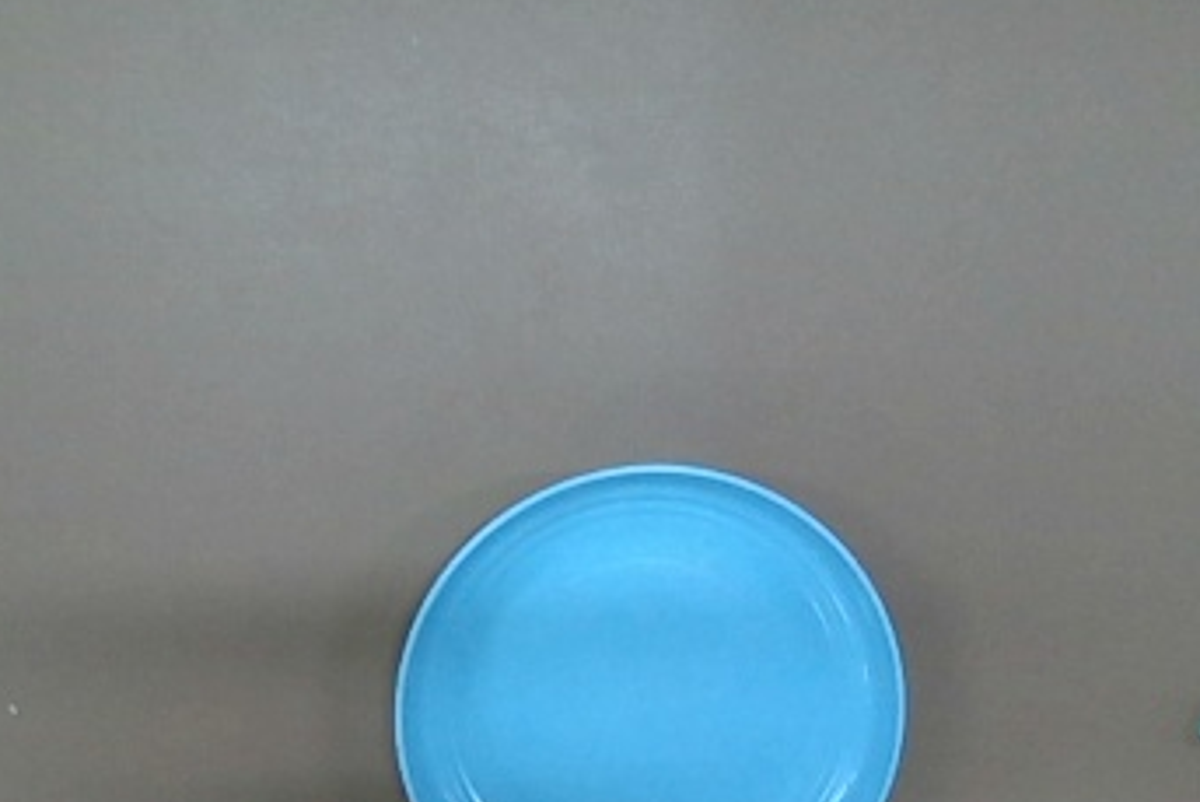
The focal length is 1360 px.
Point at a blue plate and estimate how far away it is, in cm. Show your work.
Location: (655, 688)
Edge pixels: (397, 710), (904, 710)
Size in the image = 904 − 397 = 507 px
Actual size ≈ 19.6 cm
Depth = focal length × actual size / size in the image = 1360 × 19.6 / 507 = 52.6 cm
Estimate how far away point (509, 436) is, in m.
0.527
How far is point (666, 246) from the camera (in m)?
0.517
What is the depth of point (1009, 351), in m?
0.527
